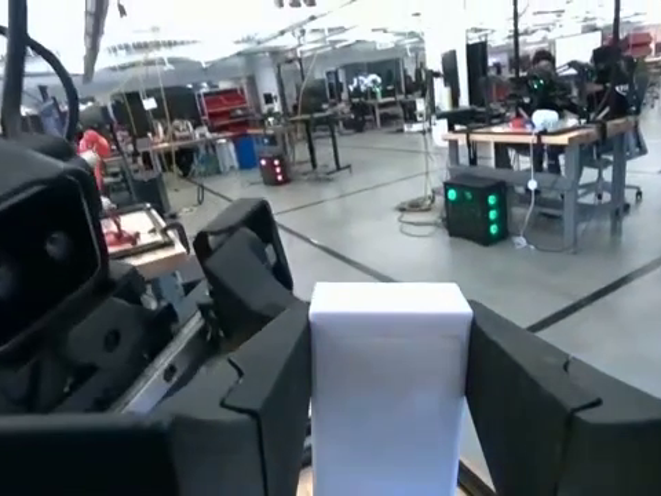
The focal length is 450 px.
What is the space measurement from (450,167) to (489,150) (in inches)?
13.74

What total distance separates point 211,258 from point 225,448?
0.119 m

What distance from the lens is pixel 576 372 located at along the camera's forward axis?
6.7 centimetres

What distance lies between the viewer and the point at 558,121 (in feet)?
9.964

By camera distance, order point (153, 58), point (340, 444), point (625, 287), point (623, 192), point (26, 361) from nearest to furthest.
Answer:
point (340, 444), point (26, 361), point (625, 287), point (623, 192), point (153, 58)

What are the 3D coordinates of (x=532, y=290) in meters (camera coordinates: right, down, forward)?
(1.265, 0.262, 2.747)

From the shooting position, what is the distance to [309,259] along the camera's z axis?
12.624 ft

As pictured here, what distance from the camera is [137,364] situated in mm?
158

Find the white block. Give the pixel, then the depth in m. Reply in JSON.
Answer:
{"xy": [390, 372], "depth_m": 0.094}

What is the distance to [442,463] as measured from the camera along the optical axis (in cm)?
10.0

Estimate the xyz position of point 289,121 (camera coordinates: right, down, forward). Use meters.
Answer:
(-0.555, -1.747, 6.218)

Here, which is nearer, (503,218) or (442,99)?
(503,218)

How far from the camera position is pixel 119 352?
15.2 cm

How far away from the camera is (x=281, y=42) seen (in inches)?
225.30

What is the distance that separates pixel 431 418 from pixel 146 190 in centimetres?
465.3

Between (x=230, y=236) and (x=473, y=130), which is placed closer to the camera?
(x=230, y=236)

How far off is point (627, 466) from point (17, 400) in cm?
15.3

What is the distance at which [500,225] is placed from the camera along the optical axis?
3536 millimetres
